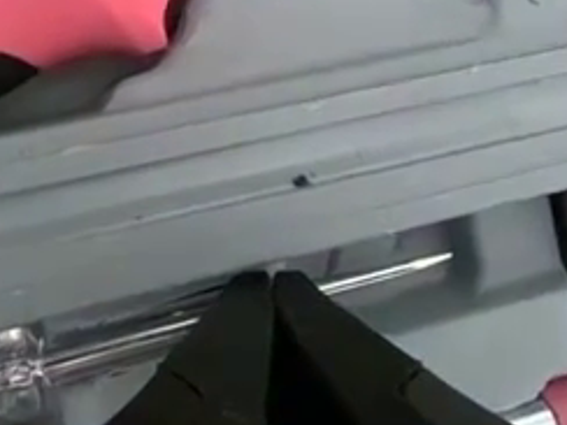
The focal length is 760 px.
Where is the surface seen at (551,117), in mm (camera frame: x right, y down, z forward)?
(36, -13, 108)

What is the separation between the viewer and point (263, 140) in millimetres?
93

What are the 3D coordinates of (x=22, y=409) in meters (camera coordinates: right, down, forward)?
(-0.033, 0.025, 0.093)

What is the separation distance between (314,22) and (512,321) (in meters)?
0.053

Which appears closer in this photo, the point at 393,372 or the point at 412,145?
the point at 393,372

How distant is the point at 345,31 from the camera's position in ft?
0.318

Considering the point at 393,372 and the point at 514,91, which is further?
the point at 514,91

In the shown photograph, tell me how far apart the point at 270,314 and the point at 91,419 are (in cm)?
2.9

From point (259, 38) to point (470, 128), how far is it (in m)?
0.031

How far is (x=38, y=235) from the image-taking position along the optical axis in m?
0.086

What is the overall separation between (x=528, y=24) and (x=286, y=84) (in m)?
0.036

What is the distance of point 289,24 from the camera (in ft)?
0.311

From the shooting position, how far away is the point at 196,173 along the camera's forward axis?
9.0cm

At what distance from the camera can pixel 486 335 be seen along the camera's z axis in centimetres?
11.3

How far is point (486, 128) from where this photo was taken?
0.340 feet

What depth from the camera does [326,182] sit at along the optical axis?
0.095 m

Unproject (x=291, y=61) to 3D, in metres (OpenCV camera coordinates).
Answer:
(0.001, -0.019, 0.095)

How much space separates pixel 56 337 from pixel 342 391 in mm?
41

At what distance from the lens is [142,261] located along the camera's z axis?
3.55 inches

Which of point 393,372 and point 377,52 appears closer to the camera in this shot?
point 393,372
